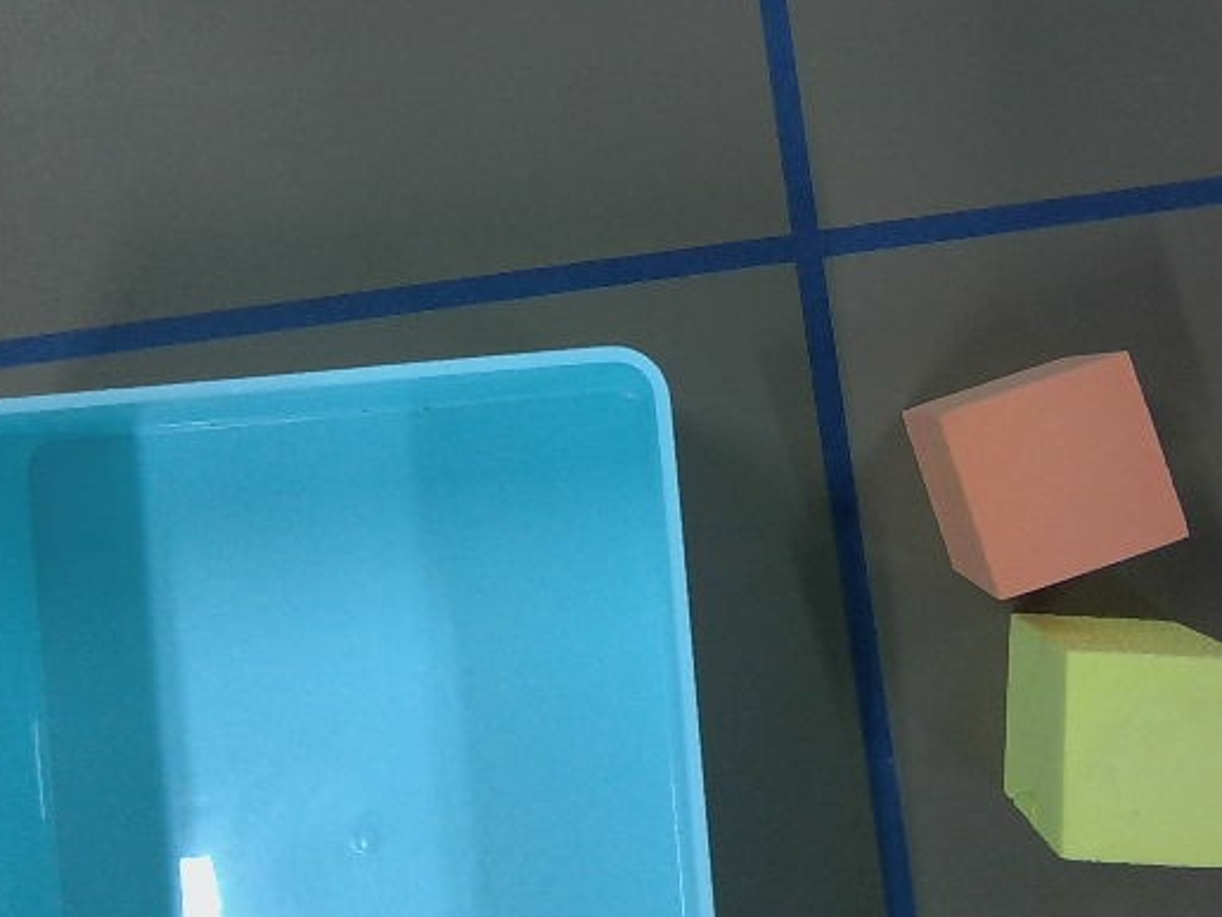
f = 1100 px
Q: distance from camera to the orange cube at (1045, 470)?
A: 34.0 cm
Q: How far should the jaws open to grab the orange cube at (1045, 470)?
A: 7.5 cm
